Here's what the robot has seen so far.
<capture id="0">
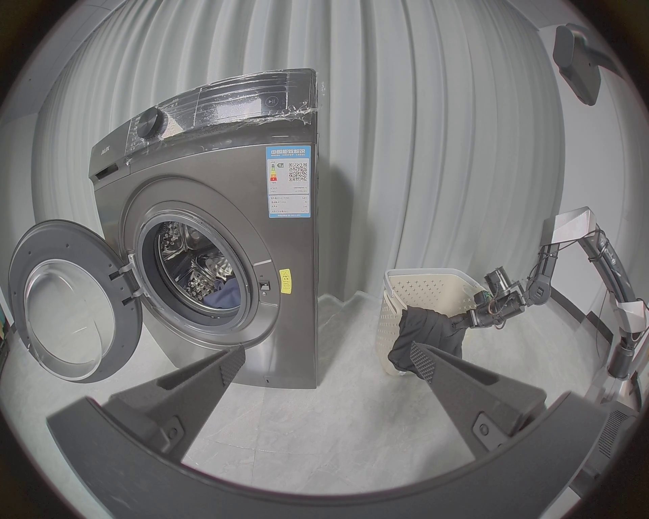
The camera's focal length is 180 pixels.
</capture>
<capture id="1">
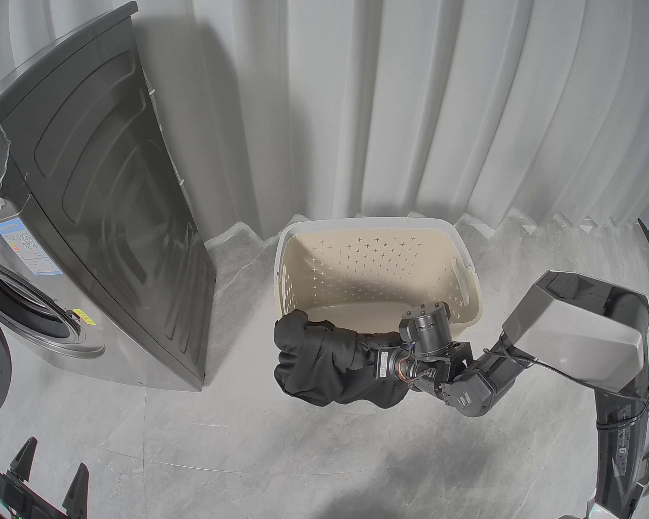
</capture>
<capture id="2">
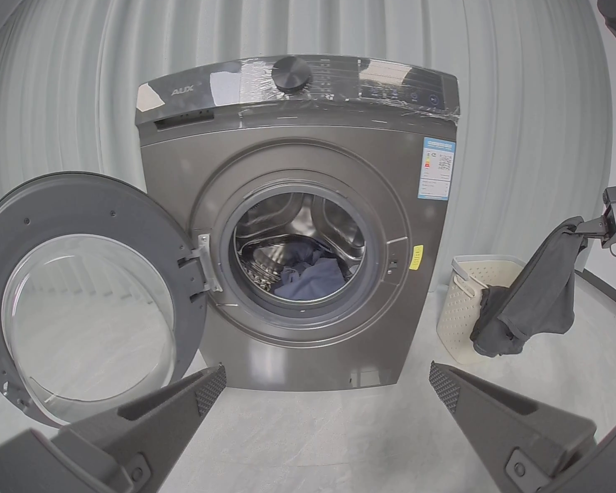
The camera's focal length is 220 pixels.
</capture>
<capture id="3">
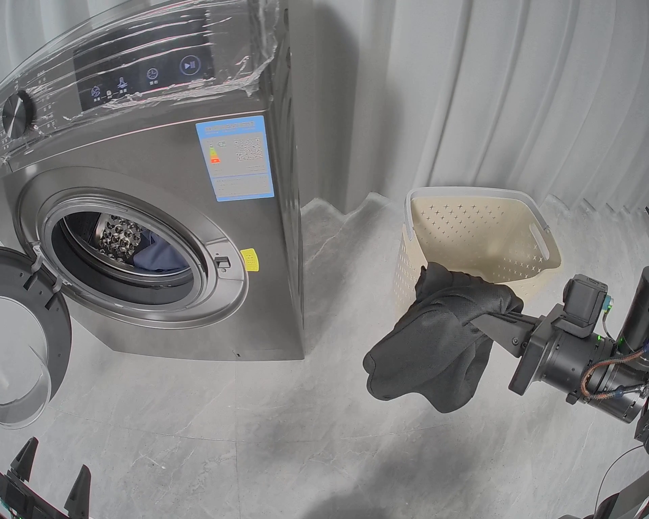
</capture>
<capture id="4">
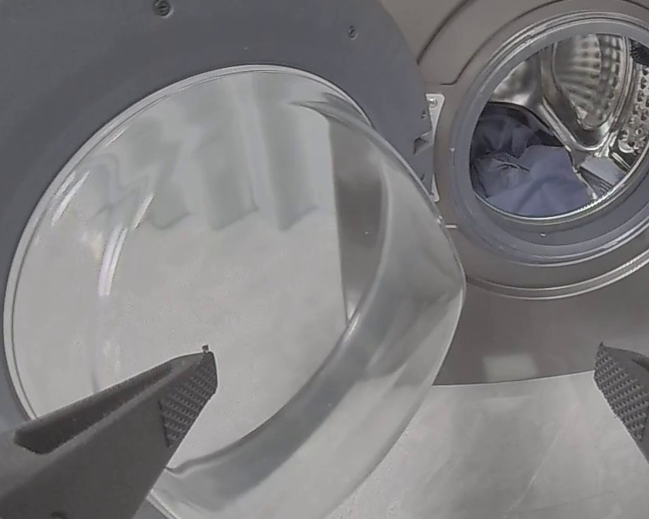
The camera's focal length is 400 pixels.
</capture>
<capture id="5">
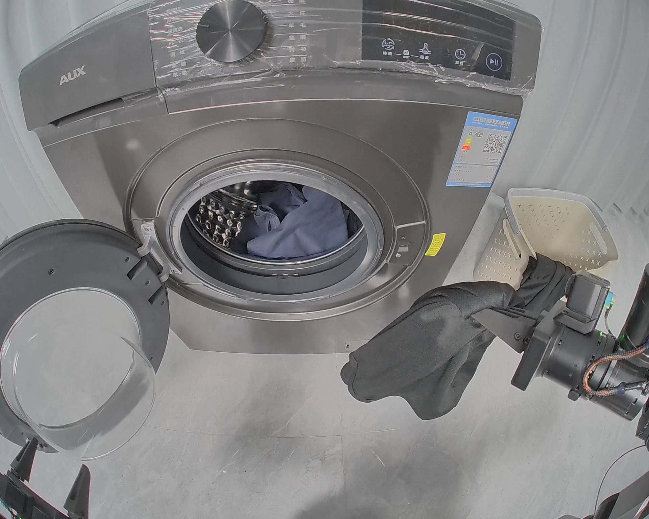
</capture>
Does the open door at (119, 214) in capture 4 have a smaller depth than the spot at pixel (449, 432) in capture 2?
Yes
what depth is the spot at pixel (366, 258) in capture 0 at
98 cm
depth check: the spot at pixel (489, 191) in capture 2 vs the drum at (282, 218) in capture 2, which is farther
The spot at pixel (489, 191) in capture 2
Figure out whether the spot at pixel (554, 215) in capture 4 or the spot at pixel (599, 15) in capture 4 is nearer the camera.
The spot at pixel (599, 15) in capture 4
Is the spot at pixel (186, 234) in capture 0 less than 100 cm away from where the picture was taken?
Yes
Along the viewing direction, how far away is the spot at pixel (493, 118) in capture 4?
66 cm
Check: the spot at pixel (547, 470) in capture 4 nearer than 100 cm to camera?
Yes
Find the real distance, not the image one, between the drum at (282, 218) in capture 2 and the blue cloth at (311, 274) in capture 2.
21 cm
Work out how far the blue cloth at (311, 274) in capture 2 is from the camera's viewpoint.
61 cm
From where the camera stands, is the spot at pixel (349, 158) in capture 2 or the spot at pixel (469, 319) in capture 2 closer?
The spot at pixel (349, 158) in capture 2
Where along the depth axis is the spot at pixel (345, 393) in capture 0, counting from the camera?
53 cm
